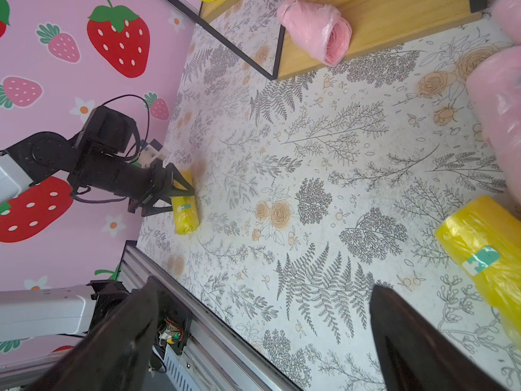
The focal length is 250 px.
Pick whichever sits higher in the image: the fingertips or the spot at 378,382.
In the image, the fingertips appear higher than the spot at 378,382.
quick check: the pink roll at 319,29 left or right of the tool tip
I'm going with right.
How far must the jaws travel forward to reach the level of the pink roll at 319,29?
31.8 cm more.
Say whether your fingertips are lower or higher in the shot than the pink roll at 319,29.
The fingertips are lower in the shot.
